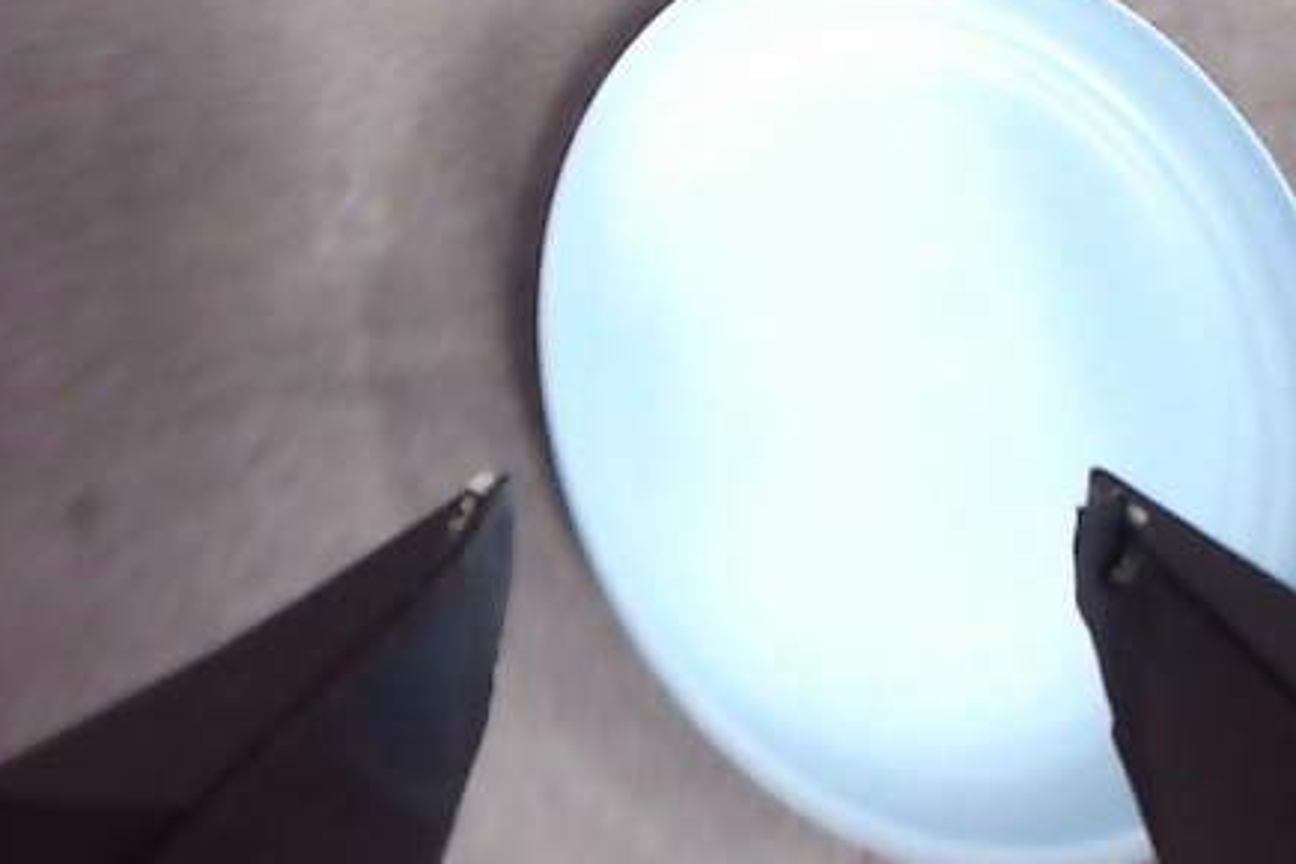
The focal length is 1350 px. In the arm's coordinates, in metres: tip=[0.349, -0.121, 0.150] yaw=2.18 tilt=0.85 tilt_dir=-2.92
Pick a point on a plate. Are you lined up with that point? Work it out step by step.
Plate: pixel (951, 388)
Going straight down, the gripper lands at: (498, 677)
Error right in the picture ≈ 0.098 m
Error up in the picture ≈ 0.067 m
Picture right, in the arm's axes = (cos(yaw), sin(yaw)) = (cos(2.18), sin(2.18)) = (-0.572, 0.820)
Picture up, in the arm's axes = (-sin(yaw), cos(yaw)) = (-0.820, -0.572)
Move = error right × picture right + error up × picture up = 0.098 × (-0.572, 0.820) + 0.067 × (-0.820, -0.572) = (-0.111, 0.042) m
New position = tip + move = (0.349, -0.121) + (-0.111, 0.042) = (0.238, -0.079) m
Distance to move = √((-0.111)² + 0.042²) = 0.119 m
Lined up (within 0.02 m)? 0.119 ≥ 0.02, so no
